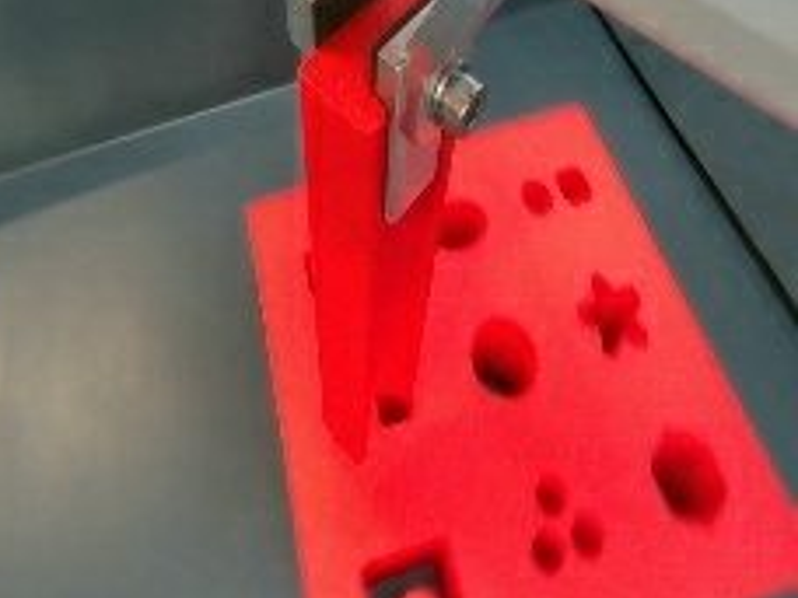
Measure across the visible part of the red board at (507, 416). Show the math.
True size ≈ 22.6 cm
Edge pixels: (291, 483), (709, 354)
Size in pixels = √((709 − 291)² + (483 − 354)²) = 437 px
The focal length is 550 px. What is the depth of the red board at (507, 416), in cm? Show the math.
Depth = focal length × true size ÷ size in pixels = 550 × 22.6 ÷ 437 = 28.4 cm
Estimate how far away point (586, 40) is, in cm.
46.0
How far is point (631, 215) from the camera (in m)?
0.33
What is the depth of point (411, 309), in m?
0.20
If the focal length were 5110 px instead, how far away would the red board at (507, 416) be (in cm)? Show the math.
Depth = focal length × true size ÷ size in pixels = 5110 × 22.6 ÷ 437 = 264.3 cm
